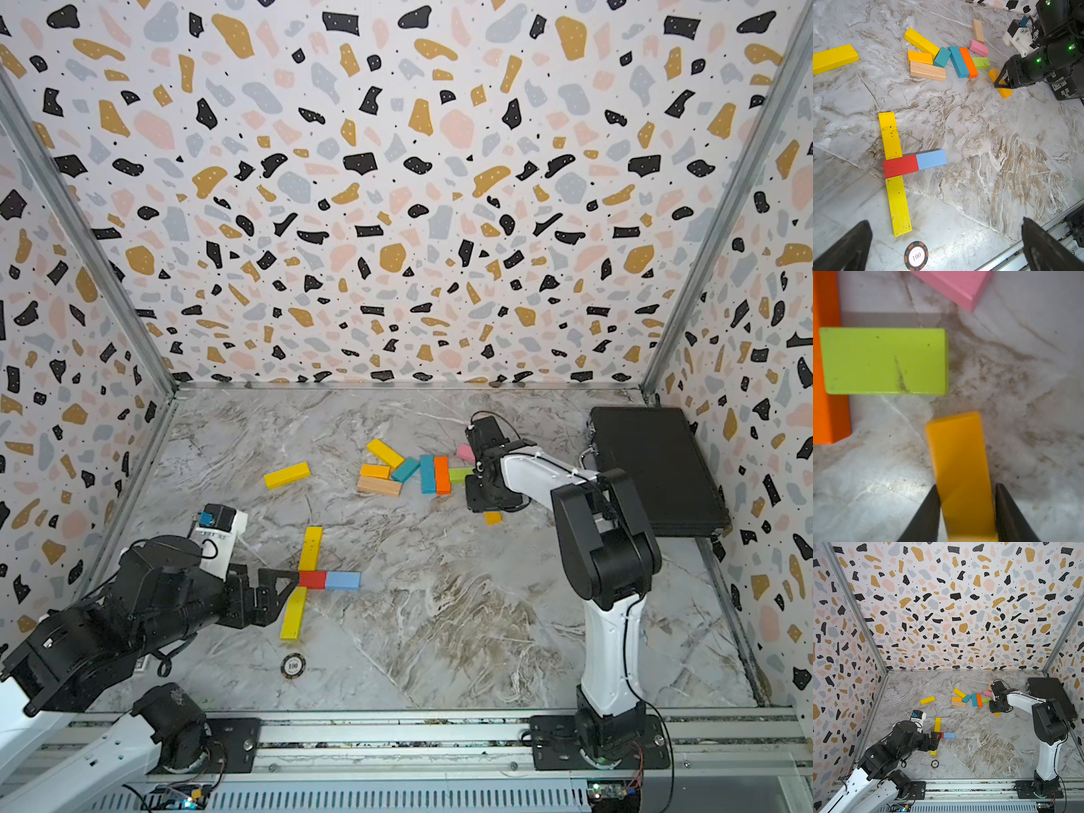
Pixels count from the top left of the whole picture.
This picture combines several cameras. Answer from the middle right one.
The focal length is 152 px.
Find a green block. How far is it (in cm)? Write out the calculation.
Location: (884, 361)
Opposite edges: (822, 360), (948, 362)
Span in the image = √((948 - 822)² + (362 - 360)²) = 126 px
Real span ≈ 6.1 cm
Depth = focal length × real span / span in the image = 152 × 6.1 / 126 = 7.4 cm
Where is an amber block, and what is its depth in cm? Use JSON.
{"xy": [958, 454], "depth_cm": 7.9}
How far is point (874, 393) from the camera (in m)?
0.076
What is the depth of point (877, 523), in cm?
10.2
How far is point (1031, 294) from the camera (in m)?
0.083
